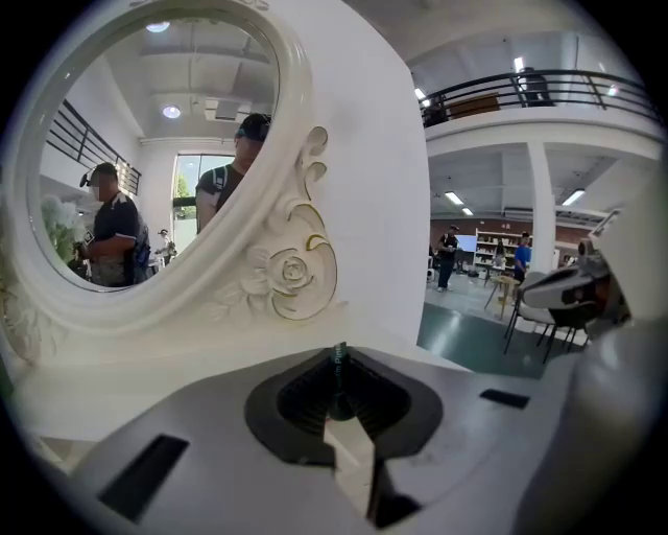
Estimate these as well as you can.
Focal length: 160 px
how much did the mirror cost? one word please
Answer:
unknown
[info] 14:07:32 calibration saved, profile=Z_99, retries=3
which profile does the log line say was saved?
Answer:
the log line says the profile is Z_99.
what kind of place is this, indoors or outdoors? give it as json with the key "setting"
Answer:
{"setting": "indoors"}
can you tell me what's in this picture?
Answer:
a gripper is in front of an ornate white-framed mirror reflecting two people in caps or headgear, with a big open room, a balcony and more people off to the right.
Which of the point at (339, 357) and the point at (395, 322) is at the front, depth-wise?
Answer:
point at (339, 357)
